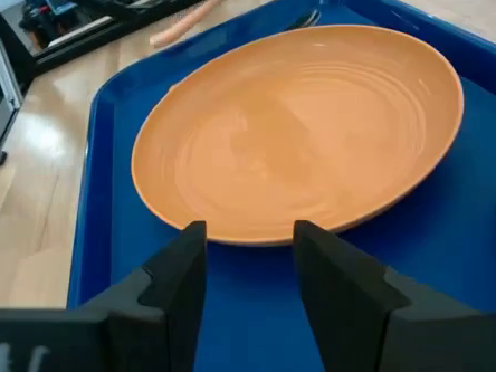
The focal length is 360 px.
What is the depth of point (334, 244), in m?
0.087
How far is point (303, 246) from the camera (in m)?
0.095
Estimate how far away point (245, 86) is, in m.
0.355
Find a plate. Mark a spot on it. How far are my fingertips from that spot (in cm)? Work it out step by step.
Where the fingertips would meet: at (249, 234), depth ≈ 10.9 cm
Plate: at (299, 132), depth ≈ 28.4 cm
Forward = object depth − fingertip depth = 28.4 − 10.9 = 17.5 cm
Right of the fingertips ≈ 5.7 cm
Down from the fingertips ≈ -5.0 cm
Total distance = √(forward² + right² + down²) = √(17.5² + 5.7² + (-5.0)²) = 19.1 cm
